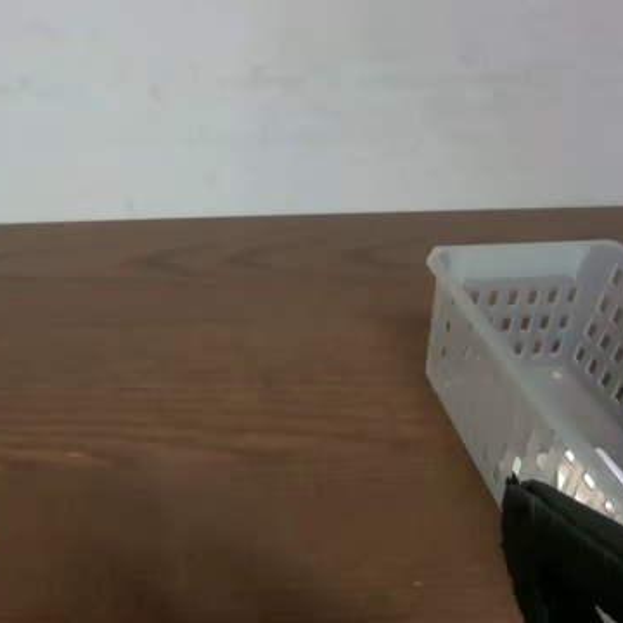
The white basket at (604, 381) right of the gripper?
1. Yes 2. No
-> 1
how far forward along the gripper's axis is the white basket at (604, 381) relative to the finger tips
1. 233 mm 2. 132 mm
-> 1
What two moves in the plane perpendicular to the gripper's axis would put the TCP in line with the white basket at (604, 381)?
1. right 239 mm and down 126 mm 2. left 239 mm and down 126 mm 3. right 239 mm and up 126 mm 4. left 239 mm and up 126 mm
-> 1
